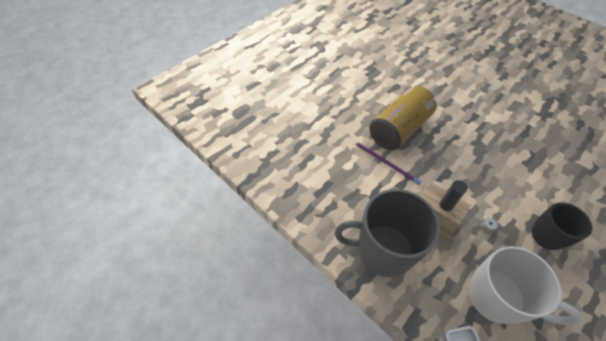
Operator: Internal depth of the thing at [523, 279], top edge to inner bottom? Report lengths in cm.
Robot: 6.9
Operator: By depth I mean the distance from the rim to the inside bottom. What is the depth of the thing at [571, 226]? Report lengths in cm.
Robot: 5.2
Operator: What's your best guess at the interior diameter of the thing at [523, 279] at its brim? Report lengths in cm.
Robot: 8.1
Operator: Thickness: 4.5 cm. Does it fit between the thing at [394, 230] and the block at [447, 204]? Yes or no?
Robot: no
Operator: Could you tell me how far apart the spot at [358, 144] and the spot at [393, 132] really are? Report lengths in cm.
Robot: 7.2
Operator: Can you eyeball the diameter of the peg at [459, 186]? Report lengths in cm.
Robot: 2.0
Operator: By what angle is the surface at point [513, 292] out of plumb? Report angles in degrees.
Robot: 89
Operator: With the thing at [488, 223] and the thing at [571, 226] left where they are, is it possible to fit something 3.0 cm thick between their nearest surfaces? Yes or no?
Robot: yes
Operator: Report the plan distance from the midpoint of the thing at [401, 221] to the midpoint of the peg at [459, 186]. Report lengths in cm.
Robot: 9.5
